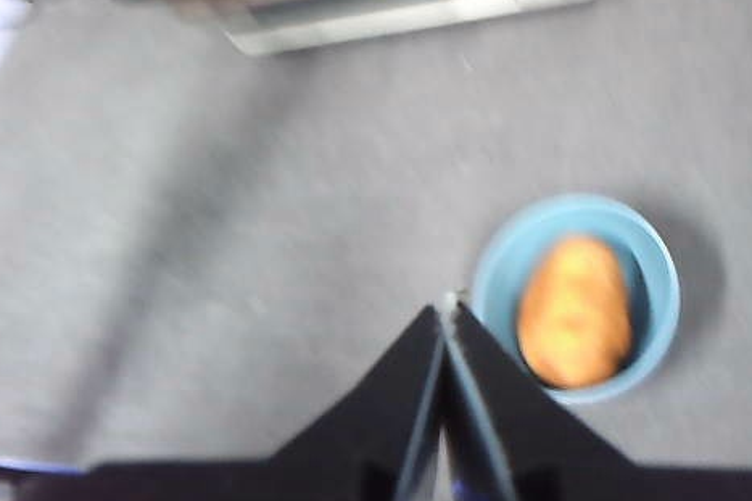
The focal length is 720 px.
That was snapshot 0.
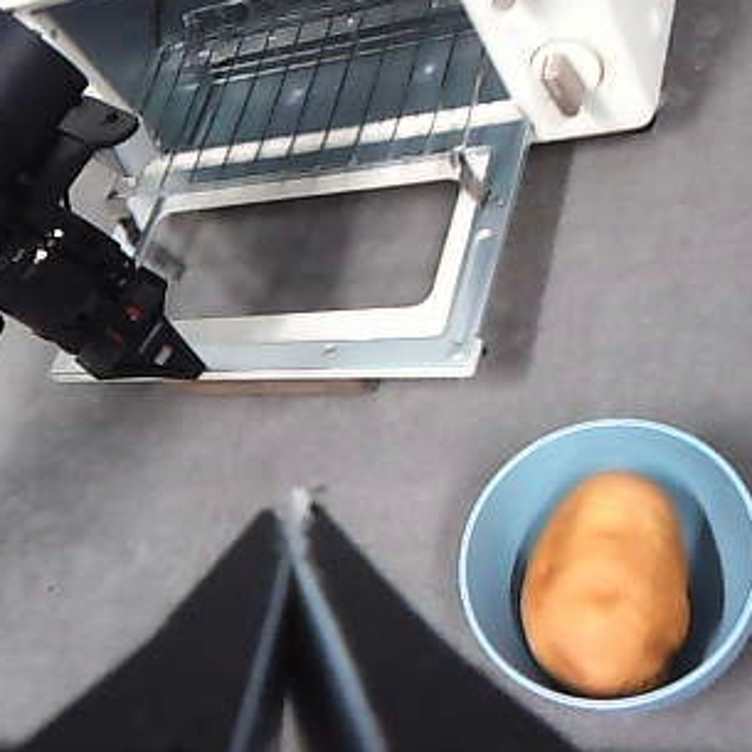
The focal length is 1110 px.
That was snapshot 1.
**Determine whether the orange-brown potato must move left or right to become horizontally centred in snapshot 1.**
Left.

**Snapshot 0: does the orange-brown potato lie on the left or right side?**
Right.

